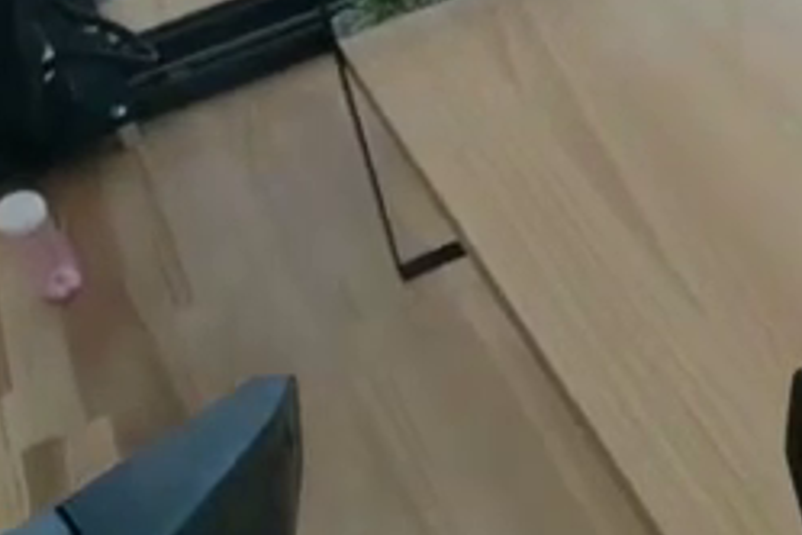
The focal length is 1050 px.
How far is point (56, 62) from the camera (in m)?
0.648
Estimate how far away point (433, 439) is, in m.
0.469
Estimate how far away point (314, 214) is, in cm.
58.4
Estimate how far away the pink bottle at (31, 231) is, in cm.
56.1
